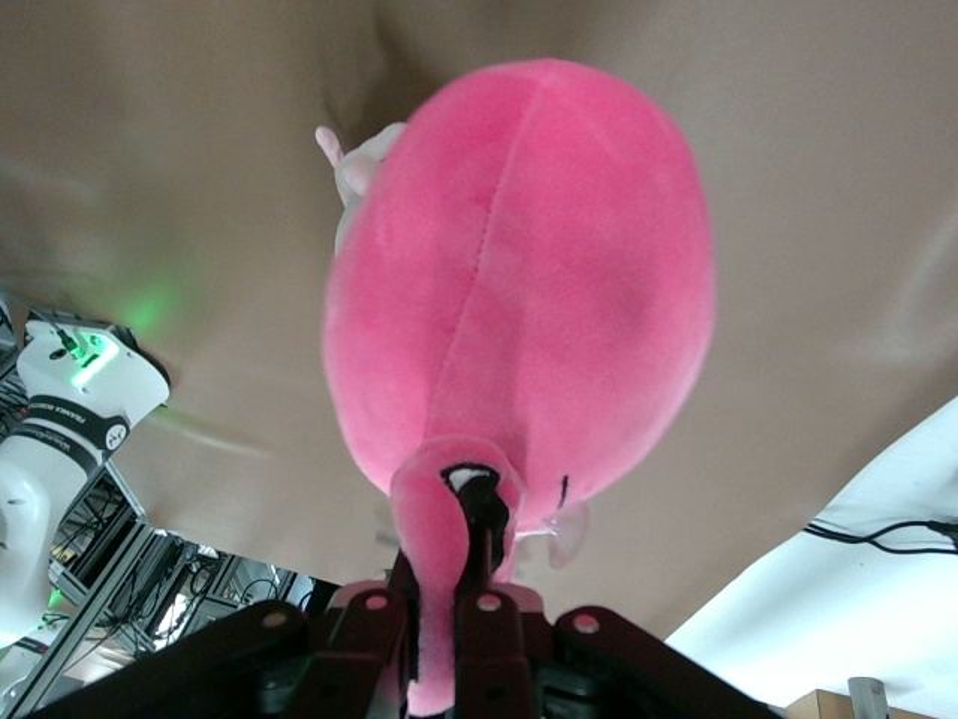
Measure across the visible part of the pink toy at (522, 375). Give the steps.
Real size ≈ 12.5 cm
Edge pixels: (340, 420), (709, 329)
Size in pixels = √((709 − 340)² + (420 − 329)²) = 380 px
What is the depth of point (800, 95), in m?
0.404
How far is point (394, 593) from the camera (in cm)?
12.3
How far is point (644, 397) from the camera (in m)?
0.186
